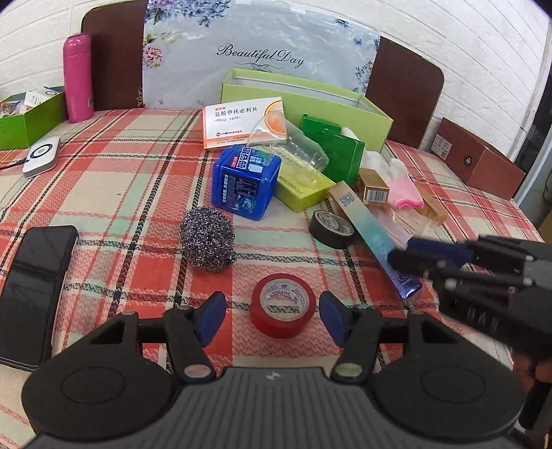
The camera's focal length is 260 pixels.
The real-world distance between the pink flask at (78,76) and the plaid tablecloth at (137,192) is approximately 36.1 cm.
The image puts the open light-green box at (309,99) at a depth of 33.7 cm.
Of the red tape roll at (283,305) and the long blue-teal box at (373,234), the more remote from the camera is the long blue-teal box.
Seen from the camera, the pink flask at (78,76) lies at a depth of 32.3 cm.
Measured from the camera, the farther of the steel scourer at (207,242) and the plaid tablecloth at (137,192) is the plaid tablecloth.
